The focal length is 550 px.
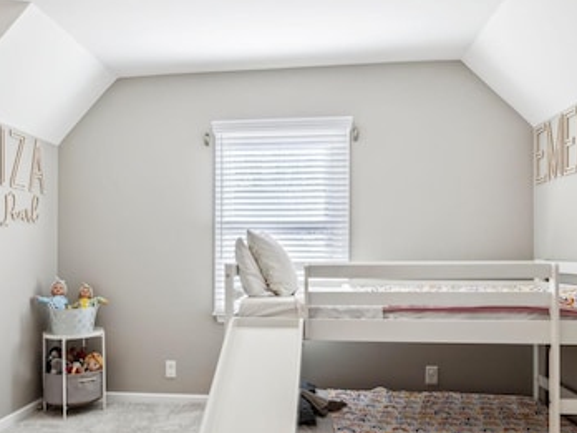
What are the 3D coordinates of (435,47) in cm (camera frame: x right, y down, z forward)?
(96, -112, 381)

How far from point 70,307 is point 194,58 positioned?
6.48 ft

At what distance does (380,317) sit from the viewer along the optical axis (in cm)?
276

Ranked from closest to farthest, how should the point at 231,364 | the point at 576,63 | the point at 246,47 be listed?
the point at 231,364, the point at 576,63, the point at 246,47

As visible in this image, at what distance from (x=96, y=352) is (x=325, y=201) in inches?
80.0

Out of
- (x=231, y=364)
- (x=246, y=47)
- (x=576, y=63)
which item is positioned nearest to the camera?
(x=231, y=364)

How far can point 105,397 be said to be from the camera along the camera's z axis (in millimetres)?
3932

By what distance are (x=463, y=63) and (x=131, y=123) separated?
2.46 m

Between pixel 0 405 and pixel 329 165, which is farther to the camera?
pixel 329 165

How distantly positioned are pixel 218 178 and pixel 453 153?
67.3 inches

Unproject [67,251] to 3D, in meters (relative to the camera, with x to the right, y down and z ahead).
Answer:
(-1.73, 0.27, 4.15)

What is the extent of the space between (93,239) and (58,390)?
1155mm

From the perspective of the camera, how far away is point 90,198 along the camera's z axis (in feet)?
13.7

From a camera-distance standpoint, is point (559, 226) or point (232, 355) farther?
point (559, 226)

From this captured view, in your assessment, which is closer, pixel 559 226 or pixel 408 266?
pixel 408 266

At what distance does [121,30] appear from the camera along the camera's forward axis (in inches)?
134

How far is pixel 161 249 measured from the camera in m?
4.11

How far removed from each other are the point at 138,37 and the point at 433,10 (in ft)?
5.89

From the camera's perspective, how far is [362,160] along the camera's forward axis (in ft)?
13.3

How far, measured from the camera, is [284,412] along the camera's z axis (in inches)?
90.3

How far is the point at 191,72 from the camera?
4.16 metres

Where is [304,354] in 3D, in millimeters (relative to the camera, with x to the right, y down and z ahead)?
(110, 1018, 4005)

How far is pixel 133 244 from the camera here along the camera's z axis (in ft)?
13.5
